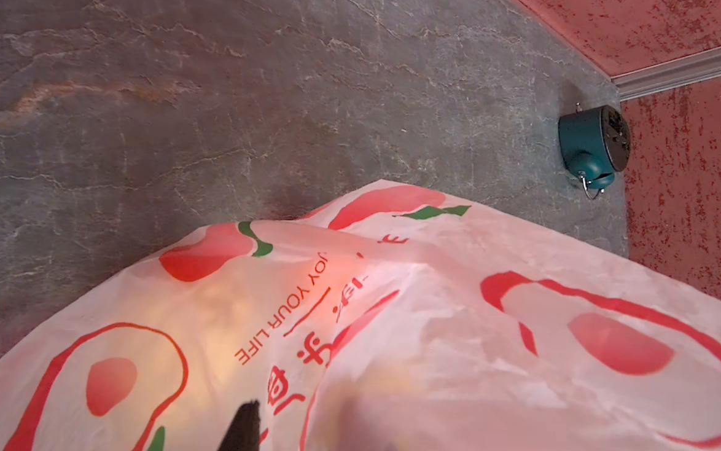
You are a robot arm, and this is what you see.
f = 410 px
Depth comparison of point [489, 2] and point [417, 80]: the farther is point [489, 2].
The estimated depth of point [219, 45] from the camera is 262 mm.
The estimated depth of point [667, 18] from the camera is 626 mm.
Point [690, 66] has a depth from the camera of 730 mm.
The depth of point [204, 56] is 255 mm.
